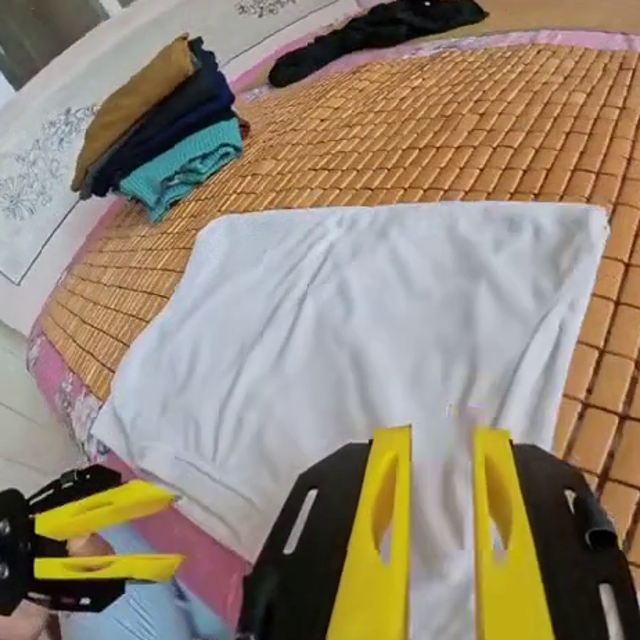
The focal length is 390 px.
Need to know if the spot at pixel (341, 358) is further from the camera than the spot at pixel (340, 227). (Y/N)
N
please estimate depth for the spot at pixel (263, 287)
37.5 centimeters
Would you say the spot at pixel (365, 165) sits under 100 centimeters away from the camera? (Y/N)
Y
